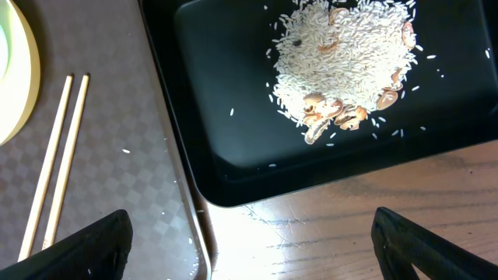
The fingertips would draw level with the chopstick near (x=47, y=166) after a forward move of 0.14 metres.
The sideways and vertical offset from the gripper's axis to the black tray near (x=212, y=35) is 0.03 metres to the left and 0.06 metres up.
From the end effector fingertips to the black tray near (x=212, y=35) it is 0.18 metres.
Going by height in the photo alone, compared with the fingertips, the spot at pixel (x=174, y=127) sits higher.
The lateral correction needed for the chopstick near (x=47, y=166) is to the left.
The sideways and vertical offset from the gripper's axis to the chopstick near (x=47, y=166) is 0.20 metres to the left and 0.06 metres down.
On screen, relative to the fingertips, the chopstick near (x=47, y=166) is higher.
